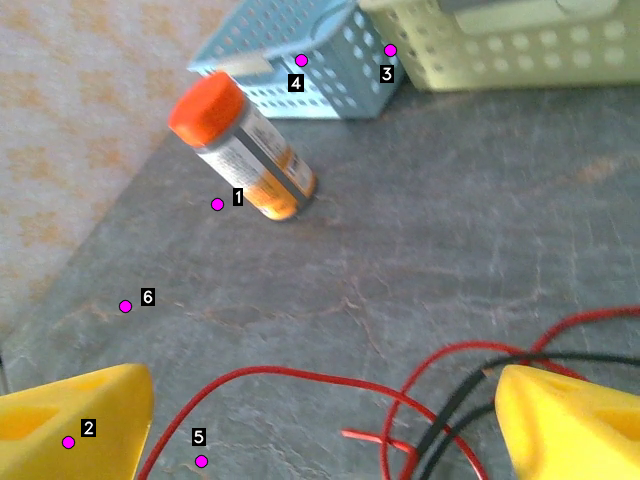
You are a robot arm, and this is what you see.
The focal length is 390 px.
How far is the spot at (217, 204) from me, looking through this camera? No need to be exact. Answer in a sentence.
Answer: The camera is 386 mm from the spot at (217, 204).
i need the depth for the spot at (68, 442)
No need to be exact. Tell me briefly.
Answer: 65 mm, roughly.
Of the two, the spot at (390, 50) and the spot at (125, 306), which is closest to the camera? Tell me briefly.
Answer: The spot at (390, 50), it seems.
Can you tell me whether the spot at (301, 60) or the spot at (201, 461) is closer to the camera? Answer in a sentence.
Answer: It looks like the spot at (201, 461) is nearer.
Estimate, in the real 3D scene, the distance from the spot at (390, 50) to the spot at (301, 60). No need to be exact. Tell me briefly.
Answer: Around 72 mm, point to point.
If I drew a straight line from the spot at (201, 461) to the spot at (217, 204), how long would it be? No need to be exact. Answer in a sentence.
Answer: I'd say 228 mm.
